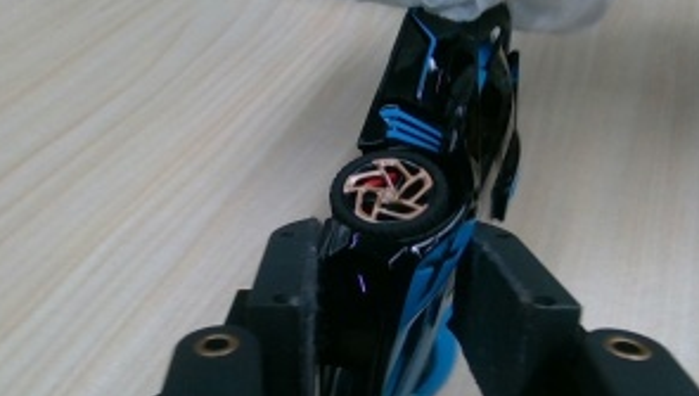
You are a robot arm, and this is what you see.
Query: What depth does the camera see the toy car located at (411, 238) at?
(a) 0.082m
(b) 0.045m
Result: a
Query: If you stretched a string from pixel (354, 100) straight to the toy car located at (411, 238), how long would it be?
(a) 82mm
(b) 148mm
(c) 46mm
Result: b
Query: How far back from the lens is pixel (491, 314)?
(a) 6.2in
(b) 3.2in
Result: b
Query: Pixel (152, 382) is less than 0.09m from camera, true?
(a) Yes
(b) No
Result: b
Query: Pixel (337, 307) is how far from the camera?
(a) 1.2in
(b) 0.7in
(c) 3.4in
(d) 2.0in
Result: c
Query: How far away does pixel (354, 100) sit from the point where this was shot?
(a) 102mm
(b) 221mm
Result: b
